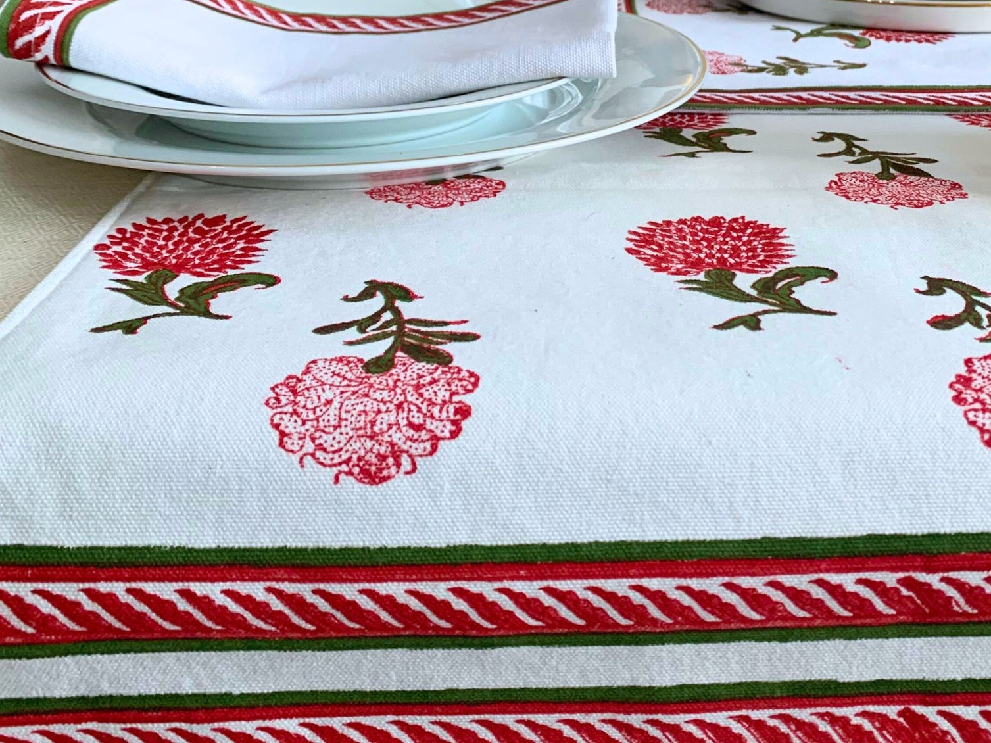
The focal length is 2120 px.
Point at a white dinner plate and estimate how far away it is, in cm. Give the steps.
Position in the image: (302, 122)
Edge pixels: (47, 81), (553, 76)
Size in the image = sqrt((553 - 47)**2 + (81 - 76)**2) = 506 px
Physical size ~ 20.1 cm
Distance = focal length * physical size / size in the image = 2120 * 20.1 / 506 = 84.2 cm
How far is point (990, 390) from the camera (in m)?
0.712
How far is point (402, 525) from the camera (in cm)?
69.0
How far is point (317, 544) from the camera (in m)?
0.690
